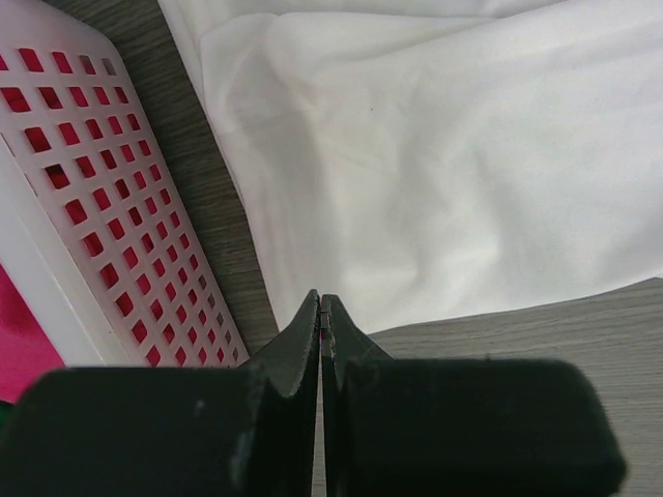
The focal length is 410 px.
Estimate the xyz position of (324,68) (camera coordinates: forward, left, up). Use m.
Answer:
(0.150, 0.003, 0.067)

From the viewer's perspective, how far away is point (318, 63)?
14.9 cm

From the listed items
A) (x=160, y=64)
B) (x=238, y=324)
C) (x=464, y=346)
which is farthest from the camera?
(x=238, y=324)

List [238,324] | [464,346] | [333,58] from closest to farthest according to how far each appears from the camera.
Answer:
1. [333,58]
2. [464,346]
3. [238,324]

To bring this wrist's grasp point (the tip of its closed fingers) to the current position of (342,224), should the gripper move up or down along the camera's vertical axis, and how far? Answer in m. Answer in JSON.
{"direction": "up", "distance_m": 0.030}

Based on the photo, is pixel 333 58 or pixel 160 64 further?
pixel 160 64

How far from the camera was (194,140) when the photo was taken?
181 mm

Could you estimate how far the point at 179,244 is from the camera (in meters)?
0.173

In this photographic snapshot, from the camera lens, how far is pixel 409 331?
0.194 m

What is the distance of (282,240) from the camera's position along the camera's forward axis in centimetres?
18.4

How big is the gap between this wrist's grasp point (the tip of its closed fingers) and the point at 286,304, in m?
0.052

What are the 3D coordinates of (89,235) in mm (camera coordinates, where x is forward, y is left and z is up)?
(118, 71, 4)

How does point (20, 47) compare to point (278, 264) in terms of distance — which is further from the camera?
point (278, 264)

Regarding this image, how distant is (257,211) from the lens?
181 mm

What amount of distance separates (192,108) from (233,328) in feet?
0.348

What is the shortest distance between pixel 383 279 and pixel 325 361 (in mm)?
98

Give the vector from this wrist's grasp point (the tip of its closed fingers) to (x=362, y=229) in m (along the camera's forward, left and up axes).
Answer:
(0.026, -0.016, 0.027)

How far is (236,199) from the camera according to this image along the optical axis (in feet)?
0.618

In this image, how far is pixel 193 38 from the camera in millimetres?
160

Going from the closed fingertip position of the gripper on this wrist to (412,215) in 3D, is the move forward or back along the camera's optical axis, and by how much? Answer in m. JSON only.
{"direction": "forward", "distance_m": 0.020}

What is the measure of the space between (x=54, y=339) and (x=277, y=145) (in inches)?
4.18

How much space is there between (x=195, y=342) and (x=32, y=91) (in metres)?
0.101

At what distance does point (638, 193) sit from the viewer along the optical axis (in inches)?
5.74

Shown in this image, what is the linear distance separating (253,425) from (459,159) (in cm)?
14.5

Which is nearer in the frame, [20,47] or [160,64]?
[20,47]

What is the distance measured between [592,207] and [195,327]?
0.534ft

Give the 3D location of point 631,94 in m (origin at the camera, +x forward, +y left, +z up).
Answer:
(0.134, -0.100, 0.052)
